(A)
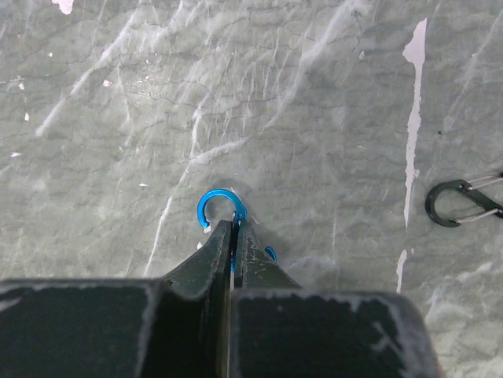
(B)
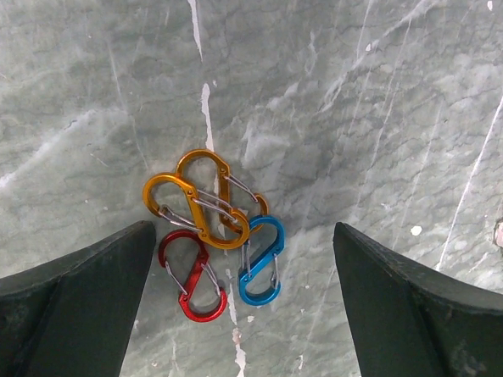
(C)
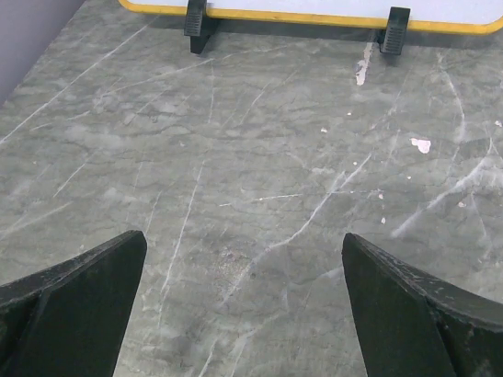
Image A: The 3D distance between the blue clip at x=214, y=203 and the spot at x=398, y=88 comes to 0.11 m.
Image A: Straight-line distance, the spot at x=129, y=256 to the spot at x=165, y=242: 0.02 m.
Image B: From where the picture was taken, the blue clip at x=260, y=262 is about 0.17 m away.
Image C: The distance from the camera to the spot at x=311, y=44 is 0.29 m.
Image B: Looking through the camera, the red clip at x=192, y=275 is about 0.16 m away.
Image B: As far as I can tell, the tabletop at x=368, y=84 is 0.17 m from the camera.
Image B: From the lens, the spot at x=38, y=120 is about 0.13 m away.
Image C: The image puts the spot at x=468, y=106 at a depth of 0.24 m.
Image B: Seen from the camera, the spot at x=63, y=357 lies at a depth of 0.08 m.
